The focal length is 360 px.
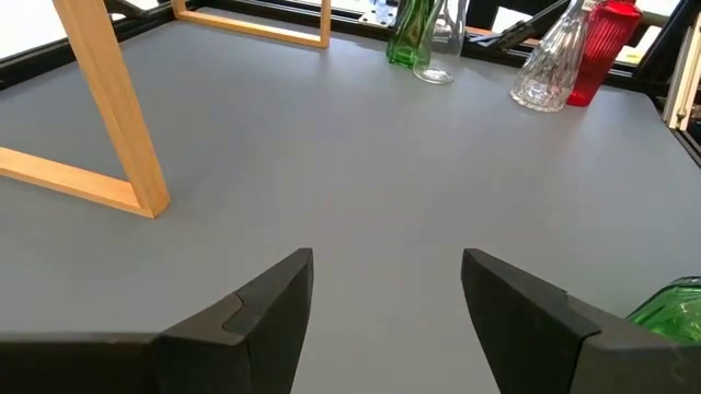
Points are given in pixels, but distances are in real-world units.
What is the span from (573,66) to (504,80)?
0.324 ft

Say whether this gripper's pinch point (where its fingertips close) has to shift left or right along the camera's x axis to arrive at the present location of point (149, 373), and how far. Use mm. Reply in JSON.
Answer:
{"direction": "left", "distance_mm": 31}

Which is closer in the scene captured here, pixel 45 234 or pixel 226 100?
pixel 45 234

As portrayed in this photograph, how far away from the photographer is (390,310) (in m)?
0.22

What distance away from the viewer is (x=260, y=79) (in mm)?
428

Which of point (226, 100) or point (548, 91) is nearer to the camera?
point (226, 100)

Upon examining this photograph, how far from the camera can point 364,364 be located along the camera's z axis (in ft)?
0.63

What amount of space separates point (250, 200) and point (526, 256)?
212 mm

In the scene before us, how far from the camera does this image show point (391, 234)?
10.40 inches

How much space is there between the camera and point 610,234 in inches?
11.33

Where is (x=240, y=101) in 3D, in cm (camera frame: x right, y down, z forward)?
(-12.3, -10.8, 38.5)

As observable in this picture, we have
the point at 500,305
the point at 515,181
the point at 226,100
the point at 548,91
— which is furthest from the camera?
the point at 548,91

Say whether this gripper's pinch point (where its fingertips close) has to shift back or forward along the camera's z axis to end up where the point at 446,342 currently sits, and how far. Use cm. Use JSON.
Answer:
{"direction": "forward", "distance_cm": 9.7}

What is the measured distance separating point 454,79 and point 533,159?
0.18 meters

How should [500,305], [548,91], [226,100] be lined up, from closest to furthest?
[500,305]
[226,100]
[548,91]

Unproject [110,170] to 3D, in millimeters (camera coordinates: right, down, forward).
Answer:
(-197, -25, 284)

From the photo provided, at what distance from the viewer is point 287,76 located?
1.453ft

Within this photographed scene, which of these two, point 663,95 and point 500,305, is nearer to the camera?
point 500,305

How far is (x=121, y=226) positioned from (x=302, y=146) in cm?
16.1

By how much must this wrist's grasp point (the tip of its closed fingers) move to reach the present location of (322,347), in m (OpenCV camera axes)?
(-0.027, 0.063, 0.087)

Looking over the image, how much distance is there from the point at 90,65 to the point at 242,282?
0.14 m

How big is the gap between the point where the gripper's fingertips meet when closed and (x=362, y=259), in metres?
0.14

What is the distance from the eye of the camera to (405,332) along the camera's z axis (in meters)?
0.21

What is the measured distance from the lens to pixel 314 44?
1.707ft

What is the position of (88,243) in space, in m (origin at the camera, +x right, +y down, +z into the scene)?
(-0.174, 0.028, 0.230)

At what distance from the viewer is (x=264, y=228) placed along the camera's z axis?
0.26 metres

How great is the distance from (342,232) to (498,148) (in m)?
0.21
